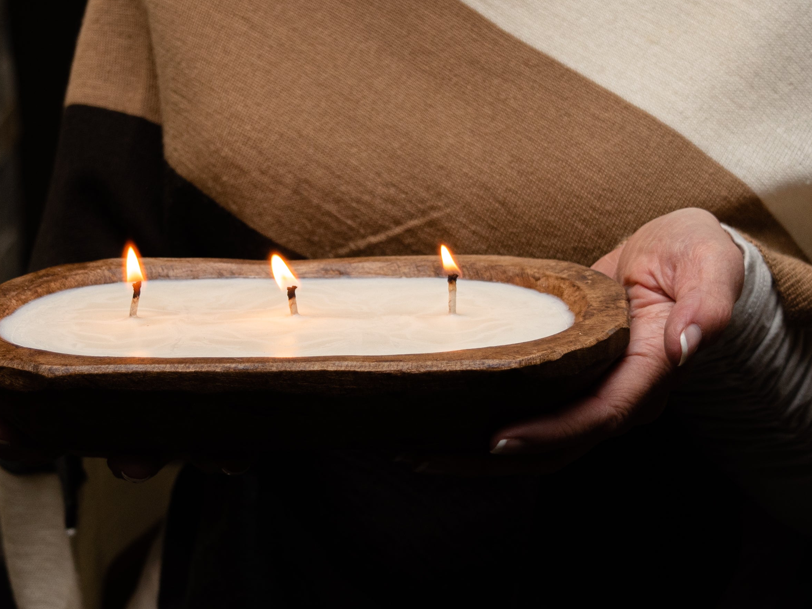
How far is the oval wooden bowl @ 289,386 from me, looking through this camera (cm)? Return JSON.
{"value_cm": 63.0}
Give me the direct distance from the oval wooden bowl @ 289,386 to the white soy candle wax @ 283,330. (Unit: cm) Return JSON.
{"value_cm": 6.2}
